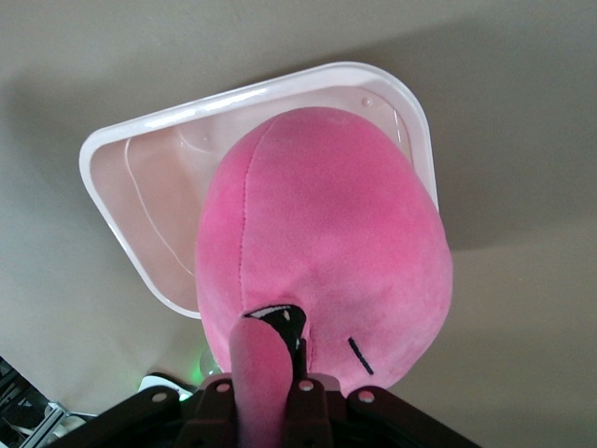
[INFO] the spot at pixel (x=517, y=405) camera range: 55.5 centimeters
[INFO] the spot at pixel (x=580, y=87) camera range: 31.3 centimeters
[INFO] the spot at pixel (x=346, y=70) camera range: 22.9 centimeters
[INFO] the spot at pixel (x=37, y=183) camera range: 59.2 centimeters
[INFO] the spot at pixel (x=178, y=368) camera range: 79.9 centimeters
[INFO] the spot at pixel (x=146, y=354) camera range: 80.7 centimeters
